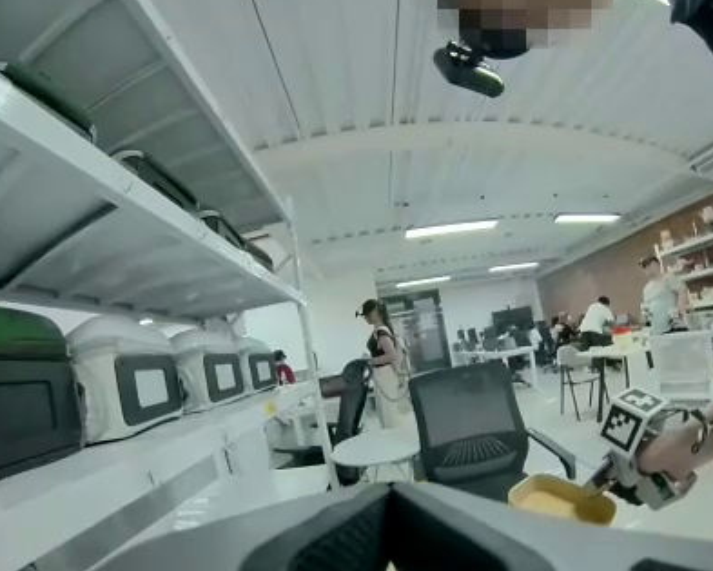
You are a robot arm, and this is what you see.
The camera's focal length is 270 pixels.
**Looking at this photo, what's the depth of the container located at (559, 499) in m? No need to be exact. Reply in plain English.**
About 0.3 meters.

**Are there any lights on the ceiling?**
Yes, there are.

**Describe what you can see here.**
A bright white room with shelves of boxy cases on the left, a dark office chair in the middle, a hand-held gripper by a yellow container on the right, and several people in the background.

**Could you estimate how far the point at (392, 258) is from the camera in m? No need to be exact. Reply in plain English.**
Roughly 4.9 meters.

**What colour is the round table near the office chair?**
The round table is white.

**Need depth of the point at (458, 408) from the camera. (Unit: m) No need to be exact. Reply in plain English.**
It's 1.1 meters away.

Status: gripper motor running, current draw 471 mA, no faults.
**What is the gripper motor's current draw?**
471 mA

